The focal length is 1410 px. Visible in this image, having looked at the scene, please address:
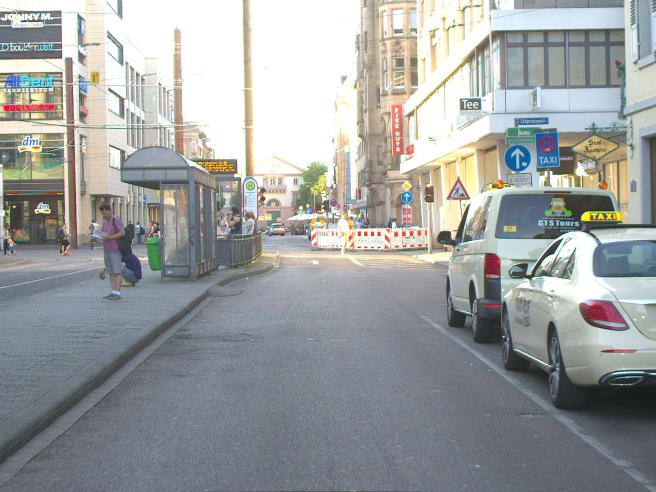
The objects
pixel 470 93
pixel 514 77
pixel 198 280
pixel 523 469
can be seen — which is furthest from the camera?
pixel 470 93

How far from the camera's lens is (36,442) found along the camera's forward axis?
9.47 metres

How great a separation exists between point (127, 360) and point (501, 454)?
5.93 meters

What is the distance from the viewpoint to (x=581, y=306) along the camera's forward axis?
11.2m

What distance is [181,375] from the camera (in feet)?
45.8

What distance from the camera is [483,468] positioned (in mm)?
8860

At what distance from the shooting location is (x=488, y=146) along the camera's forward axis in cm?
5411

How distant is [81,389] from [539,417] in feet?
12.5

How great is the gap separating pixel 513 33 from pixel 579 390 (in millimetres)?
34602

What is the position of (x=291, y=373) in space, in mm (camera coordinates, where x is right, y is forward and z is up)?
(-366, 14036, -1263)

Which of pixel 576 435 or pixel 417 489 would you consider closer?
pixel 417 489

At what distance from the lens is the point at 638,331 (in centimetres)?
1051

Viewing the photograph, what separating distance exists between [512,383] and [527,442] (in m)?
3.50

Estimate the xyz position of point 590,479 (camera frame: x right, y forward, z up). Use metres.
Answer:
(1.57, 8.46, -1.39)

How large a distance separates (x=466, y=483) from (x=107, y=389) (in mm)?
5223

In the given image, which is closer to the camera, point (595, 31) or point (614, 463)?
point (614, 463)

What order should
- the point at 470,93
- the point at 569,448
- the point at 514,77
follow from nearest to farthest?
the point at 569,448, the point at 514,77, the point at 470,93

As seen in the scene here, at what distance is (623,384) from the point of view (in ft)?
34.6

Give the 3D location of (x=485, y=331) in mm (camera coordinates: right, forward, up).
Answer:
(1977, 17715, -1067)

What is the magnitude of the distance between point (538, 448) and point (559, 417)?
5.07 feet

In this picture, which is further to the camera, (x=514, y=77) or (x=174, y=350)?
(x=514, y=77)

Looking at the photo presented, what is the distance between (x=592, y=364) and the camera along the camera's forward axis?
10.8 m

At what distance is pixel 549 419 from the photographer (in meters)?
11.0
